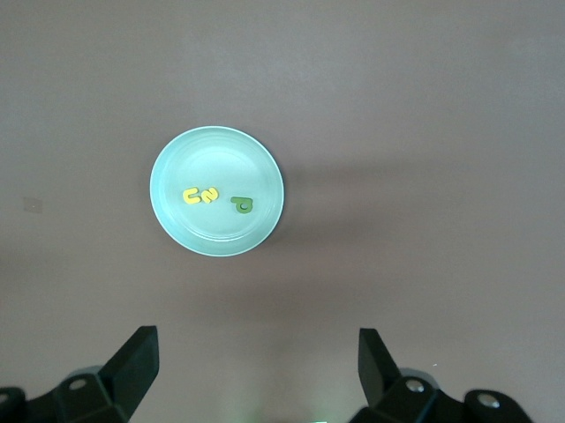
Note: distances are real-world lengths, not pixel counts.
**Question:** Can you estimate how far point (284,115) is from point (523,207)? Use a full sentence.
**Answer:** Point (284,115) lies at a distance from point (523,207) of about 40.2 cm.

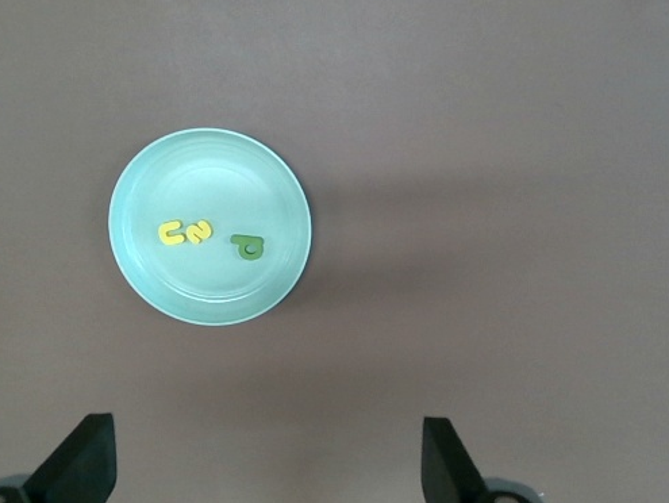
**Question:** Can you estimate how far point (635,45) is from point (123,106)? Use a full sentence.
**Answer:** Point (635,45) lies at a distance from point (123,106) of about 49.7 cm.

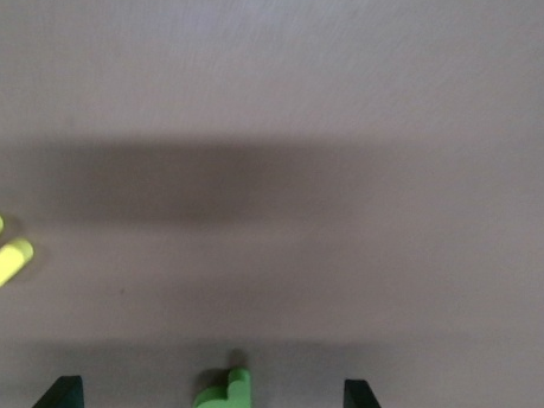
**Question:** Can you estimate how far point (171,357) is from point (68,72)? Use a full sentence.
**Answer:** Point (171,357) lies at a distance from point (68,72) of about 11.2 cm.

